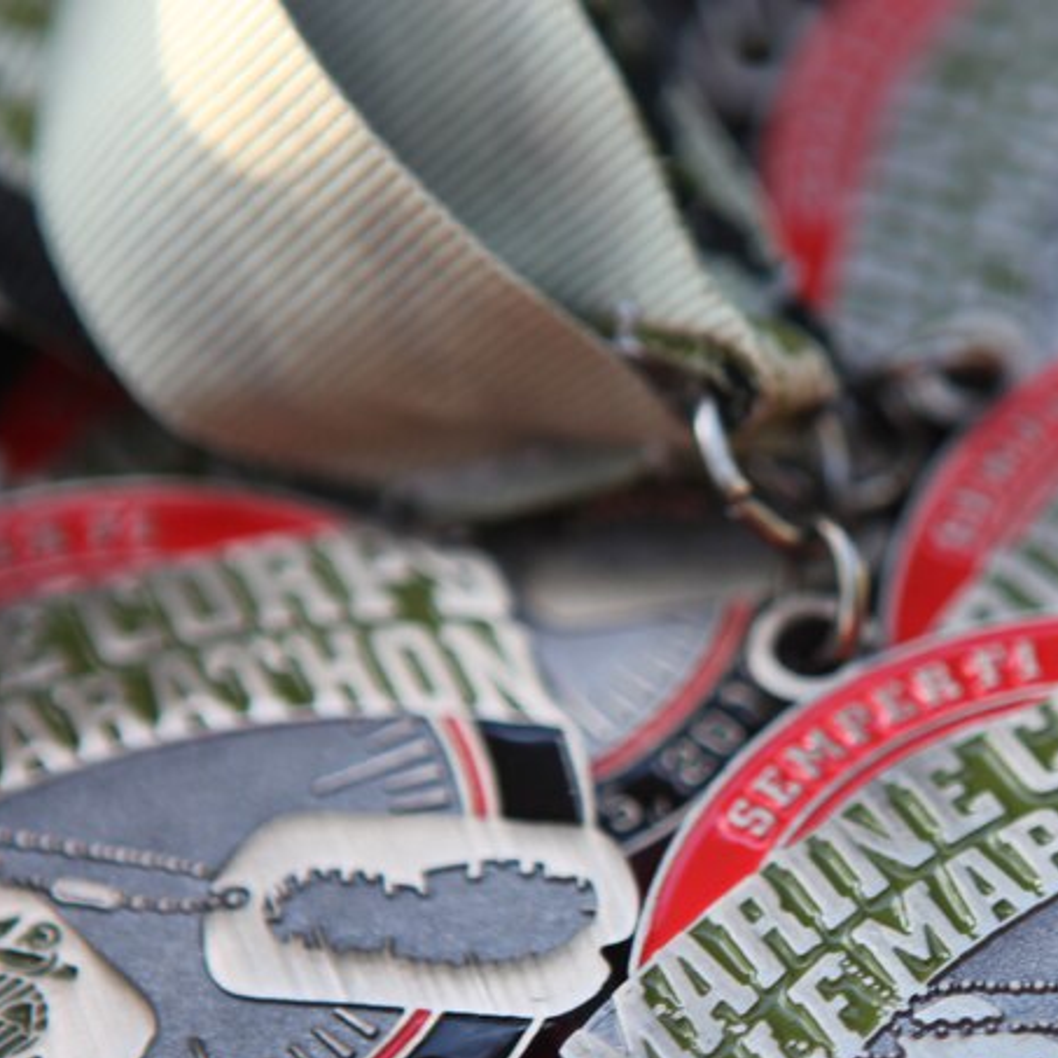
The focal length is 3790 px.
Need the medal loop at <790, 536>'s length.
0.8 inches
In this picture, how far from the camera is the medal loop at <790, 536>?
10.8 inches
